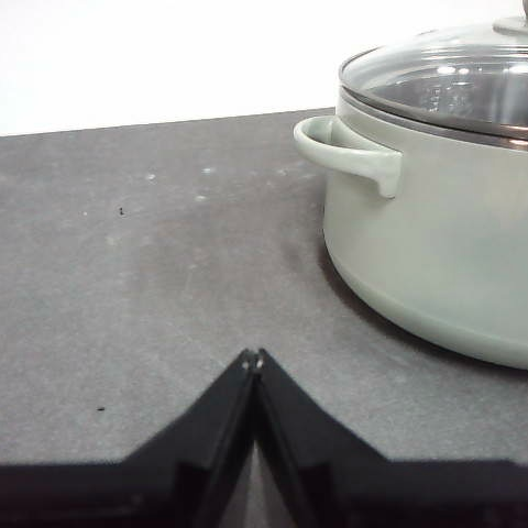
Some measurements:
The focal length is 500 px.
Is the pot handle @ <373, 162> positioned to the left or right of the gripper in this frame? right
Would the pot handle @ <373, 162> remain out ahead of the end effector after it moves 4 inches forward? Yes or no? Yes
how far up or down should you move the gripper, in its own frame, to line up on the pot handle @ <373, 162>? 1.3 inches up
